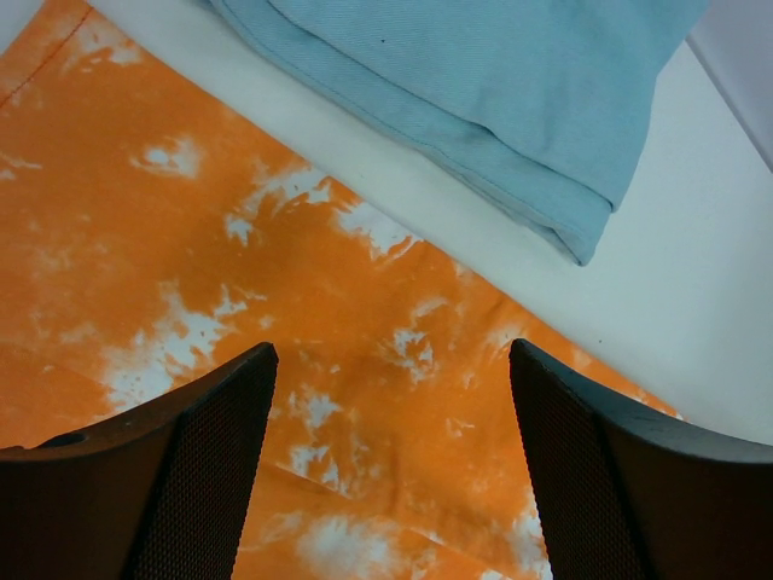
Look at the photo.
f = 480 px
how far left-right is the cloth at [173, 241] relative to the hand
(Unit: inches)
Left 4.4in.

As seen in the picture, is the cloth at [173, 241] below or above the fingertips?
Above.

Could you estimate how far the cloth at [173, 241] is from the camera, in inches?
9.5in.

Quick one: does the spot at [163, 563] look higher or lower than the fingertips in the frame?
Lower.

